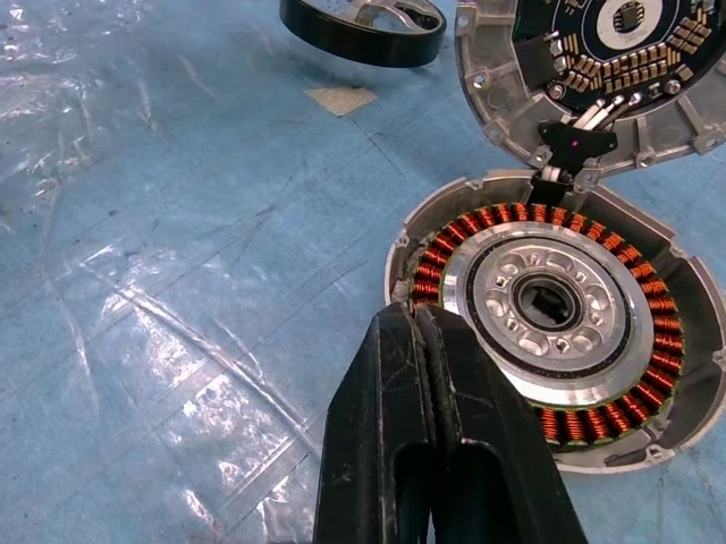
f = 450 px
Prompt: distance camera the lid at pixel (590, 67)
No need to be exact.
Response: 5 in

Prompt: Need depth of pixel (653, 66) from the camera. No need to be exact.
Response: 5 in

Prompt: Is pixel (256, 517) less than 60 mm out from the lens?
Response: No

